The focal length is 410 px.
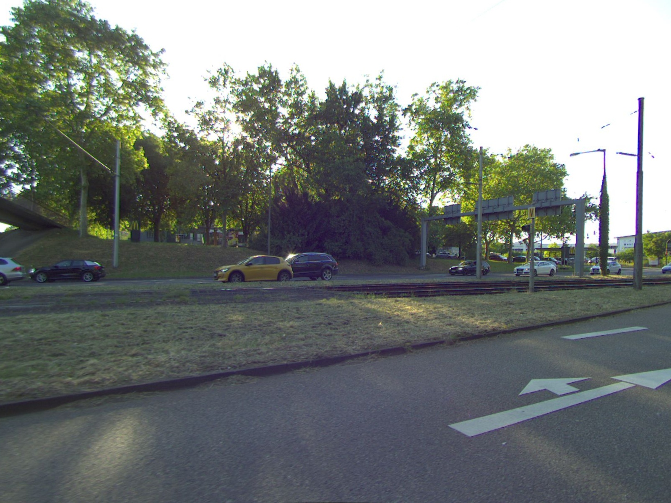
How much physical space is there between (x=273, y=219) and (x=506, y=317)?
116 feet

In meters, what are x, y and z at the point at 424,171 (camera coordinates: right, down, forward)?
(10.00, -8.66, 46.37)

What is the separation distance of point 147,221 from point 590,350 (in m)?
64.9

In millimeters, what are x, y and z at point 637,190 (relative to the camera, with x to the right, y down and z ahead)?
(13195, -2564, 17984)

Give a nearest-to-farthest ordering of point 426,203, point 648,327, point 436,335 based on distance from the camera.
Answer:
1. point 436,335
2. point 648,327
3. point 426,203

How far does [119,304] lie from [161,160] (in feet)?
163

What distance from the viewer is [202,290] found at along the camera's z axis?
15315 millimetres

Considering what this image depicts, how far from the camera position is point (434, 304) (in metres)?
11.1

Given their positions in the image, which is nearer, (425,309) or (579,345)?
(579,345)

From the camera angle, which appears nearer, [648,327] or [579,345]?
[579,345]

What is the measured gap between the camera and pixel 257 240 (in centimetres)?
4260

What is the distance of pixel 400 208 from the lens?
55.7 metres

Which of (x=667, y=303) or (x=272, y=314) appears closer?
(x=272, y=314)

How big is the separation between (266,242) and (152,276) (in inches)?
396

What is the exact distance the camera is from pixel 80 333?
688 cm

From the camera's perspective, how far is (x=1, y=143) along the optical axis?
3886cm

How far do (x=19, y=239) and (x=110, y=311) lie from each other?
122 feet

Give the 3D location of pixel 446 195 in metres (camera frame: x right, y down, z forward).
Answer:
(15.40, -7.46, 57.43)

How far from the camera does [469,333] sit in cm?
738

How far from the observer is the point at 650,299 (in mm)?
13714

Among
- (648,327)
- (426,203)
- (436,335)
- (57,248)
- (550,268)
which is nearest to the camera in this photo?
(436,335)

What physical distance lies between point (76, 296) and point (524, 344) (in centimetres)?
1274

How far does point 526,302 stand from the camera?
39.8 feet
